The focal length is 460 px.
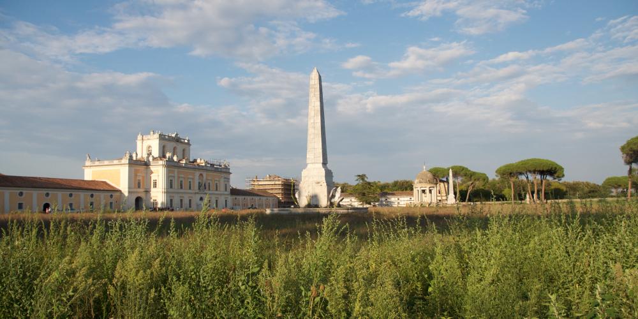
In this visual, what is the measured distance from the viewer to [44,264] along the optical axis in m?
5.42

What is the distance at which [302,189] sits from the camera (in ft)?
73.1

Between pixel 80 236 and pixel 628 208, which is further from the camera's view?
pixel 628 208

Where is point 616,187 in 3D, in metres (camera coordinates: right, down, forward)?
(30.78, 2.94, 47.16)

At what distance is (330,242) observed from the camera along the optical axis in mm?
6152

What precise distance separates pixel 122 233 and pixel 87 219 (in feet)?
26.1

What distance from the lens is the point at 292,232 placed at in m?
11.9

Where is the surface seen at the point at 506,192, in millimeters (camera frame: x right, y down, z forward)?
(21596, 3863, 52594)

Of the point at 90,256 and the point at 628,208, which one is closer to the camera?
the point at 90,256

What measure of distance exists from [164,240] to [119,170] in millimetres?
51504

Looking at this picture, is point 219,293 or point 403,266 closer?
point 219,293

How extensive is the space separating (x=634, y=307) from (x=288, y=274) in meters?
3.21

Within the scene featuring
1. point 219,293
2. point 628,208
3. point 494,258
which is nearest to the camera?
point 219,293

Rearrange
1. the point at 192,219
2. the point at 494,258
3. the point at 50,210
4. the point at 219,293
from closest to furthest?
the point at 219,293, the point at 494,258, the point at 50,210, the point at 192,219

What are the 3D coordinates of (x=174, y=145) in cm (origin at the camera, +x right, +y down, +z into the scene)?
(-2066, -196, 6519)

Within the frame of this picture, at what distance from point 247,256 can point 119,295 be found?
1.36 m

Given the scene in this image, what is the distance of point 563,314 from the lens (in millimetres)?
3895

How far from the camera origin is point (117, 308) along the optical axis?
14.4ft

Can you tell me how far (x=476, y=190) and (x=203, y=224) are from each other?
59.6 meters

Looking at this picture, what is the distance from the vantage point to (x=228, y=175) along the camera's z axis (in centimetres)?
6850

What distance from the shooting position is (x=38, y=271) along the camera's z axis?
5.10 m

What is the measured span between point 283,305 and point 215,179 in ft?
208

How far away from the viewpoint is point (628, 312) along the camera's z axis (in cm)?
392
